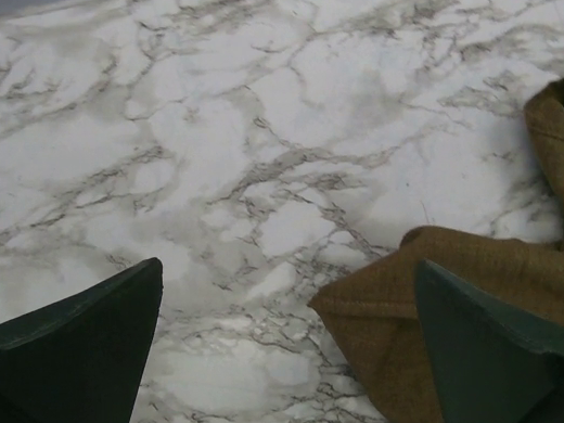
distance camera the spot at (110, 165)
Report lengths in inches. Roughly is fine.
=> Depth: 14 inches.
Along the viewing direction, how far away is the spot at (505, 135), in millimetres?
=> Roughly 326 millimetres from the viewpoint.
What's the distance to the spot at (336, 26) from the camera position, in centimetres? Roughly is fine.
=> It's roughly 37 centimetres from the lens.
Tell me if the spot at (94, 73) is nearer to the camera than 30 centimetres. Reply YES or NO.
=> NO
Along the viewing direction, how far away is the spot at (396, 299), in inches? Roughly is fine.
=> Approximately 10 inches.
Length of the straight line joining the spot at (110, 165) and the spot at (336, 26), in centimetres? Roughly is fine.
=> About 23 centimetres apart.
